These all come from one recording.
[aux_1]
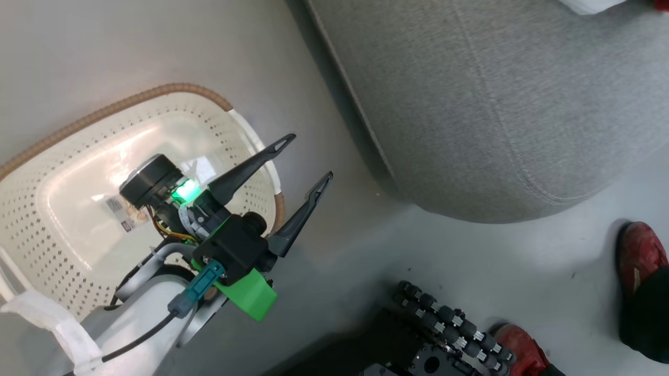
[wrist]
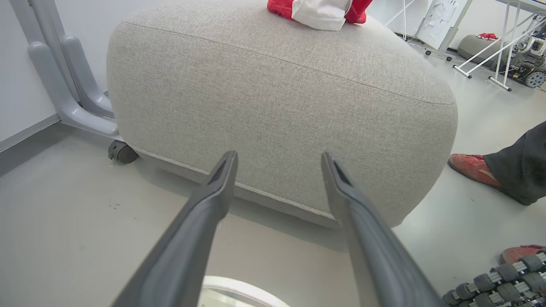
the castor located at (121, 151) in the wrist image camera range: 45.5 cm
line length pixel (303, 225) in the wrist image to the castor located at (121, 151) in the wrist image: 42.7 cm
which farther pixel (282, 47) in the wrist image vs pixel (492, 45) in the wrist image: Pixel (492, 45) in the wrist image
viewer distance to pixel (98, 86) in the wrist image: 51.9 cm
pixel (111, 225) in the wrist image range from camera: 36.5 cm
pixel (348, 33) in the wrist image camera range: 30.9 cm
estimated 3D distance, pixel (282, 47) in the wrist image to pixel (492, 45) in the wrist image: 294.5 cm
